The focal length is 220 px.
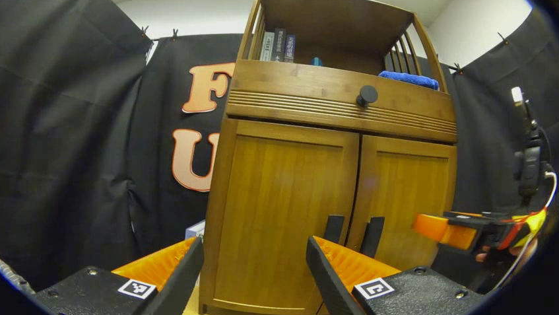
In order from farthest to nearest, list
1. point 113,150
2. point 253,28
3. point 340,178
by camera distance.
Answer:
point 113,150 → point 253,28 → point 340,178

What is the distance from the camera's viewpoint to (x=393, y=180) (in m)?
0.395

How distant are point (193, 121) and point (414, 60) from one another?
983 millimetres

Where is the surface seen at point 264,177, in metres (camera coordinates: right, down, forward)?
(-0.026, 0.043, 0.390)

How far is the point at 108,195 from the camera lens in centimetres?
74.1

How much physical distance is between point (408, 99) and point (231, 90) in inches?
15.48

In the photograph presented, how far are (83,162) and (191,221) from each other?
606 mm

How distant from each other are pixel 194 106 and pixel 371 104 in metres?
0.835

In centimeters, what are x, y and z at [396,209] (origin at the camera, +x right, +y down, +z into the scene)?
(25.3, 13.1, 39.3)

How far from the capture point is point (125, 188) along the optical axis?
0.830m

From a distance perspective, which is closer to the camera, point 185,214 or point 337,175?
point 337,175

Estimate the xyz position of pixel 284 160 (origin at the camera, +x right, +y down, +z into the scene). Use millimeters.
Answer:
(9, 7, 392)

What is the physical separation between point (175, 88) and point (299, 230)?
3.268ft

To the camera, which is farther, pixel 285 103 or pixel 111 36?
pixel 111 36

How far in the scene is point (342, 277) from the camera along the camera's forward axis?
9.5cm

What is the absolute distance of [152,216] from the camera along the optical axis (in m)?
0.936

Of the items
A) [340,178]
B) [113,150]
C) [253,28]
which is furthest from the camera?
[113,150]

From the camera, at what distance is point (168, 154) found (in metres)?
0.950

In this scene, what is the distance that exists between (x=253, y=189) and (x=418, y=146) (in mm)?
363

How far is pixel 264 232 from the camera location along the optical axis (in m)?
0.385

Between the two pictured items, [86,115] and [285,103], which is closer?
[285,103]

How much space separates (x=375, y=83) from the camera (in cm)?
40.4

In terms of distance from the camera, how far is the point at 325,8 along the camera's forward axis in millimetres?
565
